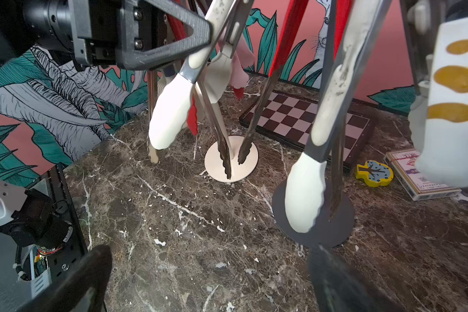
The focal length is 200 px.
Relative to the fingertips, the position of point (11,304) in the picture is lower.
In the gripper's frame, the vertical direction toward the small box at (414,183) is down.
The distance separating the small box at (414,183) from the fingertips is 443 mm.
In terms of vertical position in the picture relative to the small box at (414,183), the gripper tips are further down.
